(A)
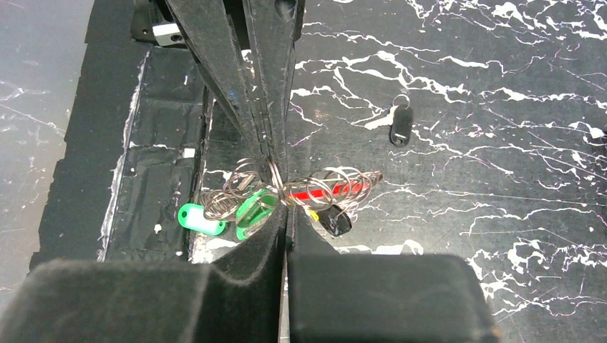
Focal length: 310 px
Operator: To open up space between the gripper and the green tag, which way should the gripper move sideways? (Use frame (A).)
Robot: right
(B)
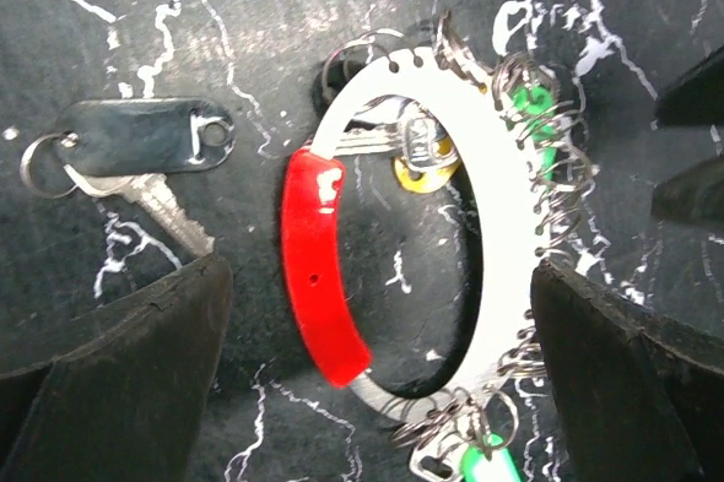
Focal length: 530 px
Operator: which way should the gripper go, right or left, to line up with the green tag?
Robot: right
